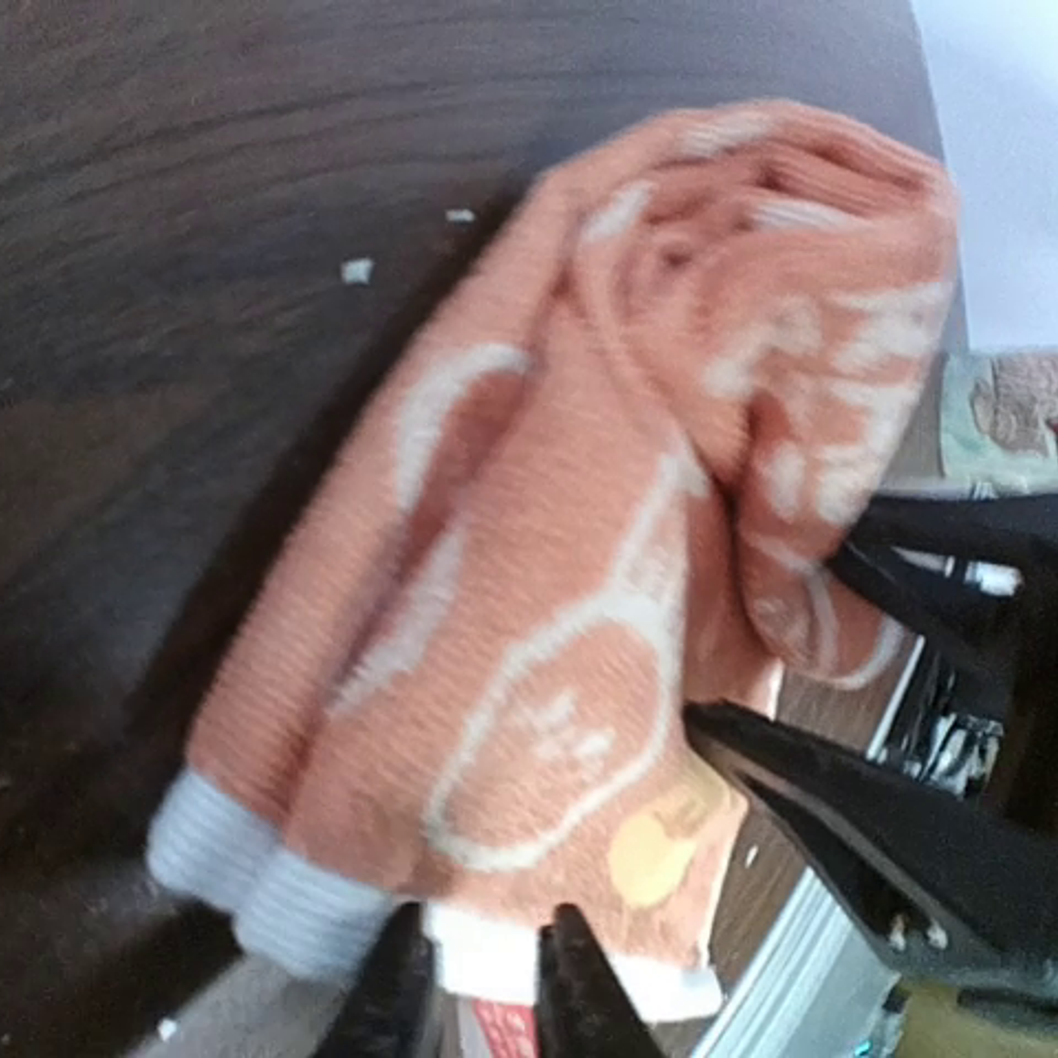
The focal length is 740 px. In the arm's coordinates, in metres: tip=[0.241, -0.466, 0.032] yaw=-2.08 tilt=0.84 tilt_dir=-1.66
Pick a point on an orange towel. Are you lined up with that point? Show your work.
Orange towel: pixel (583, 508)
Where the gripper would land if lowered straight down: (451, 913)
Error right in the image ≈ 0.014 m
Error up in the image ≈ 0.057 m
Image right, in the arm's axes = (cos(yaw), sin(yaw)) = (cos(-2.08), sin(-2.08)) = (-0.487, -0.873)
Image up, in the arm's axes = (-sin(yaw), cos(yaw)) = (0.873, -0.487)
Move = error right · image right + error up · image up = 0.014 · (-0.487, -0.873) + 0.057 · (0.873, -0.487) = (0.043, -0.040) m
New position = tip + move = (0.241, -0.466) + (0.043, -0.040) = (0.284, -0.506) m
Length of the move = √(0.043² + (-0.040)²) = 0.059 m
Lined up (within 0.02 m)? 0.059 ≥ 0.02, so no
